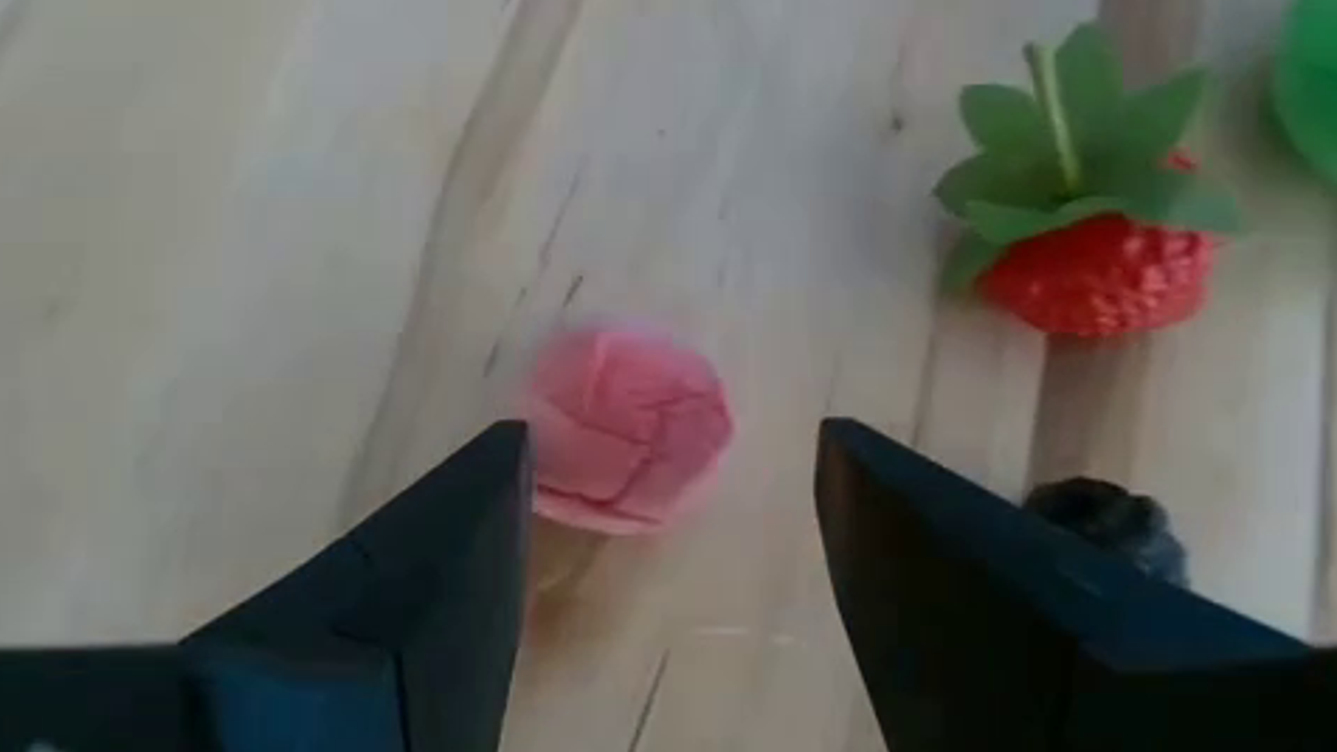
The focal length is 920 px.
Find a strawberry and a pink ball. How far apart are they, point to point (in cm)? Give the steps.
Strawberry: at (1093, 212), depth: about 12.4 cm
Pink ball: at (623, 406), depth: about 11.8 cm
Offset across the image: about 6.9 cm
Depth offset = 12.4 - 11.8 = 0.6 cm
Distance = sqrt(offset across the image^2 + depth offset^2) = sqrt(6.9^2 + 0.6^2) = 6.9 cm
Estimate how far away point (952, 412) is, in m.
0.14
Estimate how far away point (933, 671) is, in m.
0.08
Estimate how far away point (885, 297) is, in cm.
14.1
